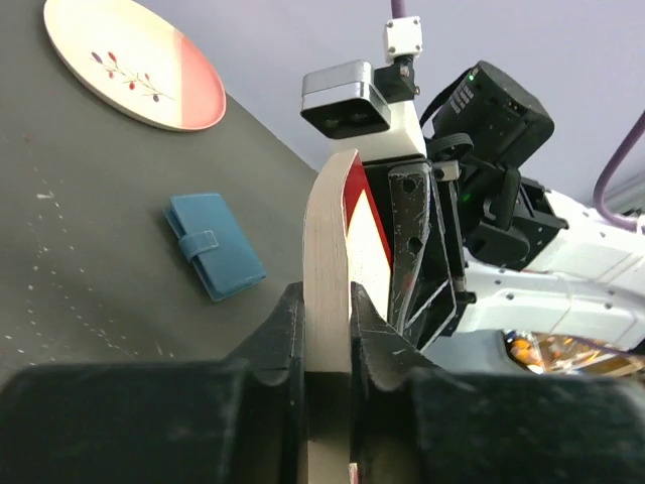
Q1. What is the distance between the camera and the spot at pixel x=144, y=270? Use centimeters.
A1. 34.4 cm

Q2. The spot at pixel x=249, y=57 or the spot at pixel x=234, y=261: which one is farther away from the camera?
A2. the spot at pixel x=249, y=57

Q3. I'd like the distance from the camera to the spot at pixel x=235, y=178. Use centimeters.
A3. 49.1 cm

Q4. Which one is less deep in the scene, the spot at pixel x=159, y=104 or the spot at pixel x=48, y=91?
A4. the spot at pixel x=48, y=91

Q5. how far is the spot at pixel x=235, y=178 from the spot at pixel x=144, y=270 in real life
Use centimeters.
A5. 18.6 cm

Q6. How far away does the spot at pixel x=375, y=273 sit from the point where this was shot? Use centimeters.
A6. 19.5 cm

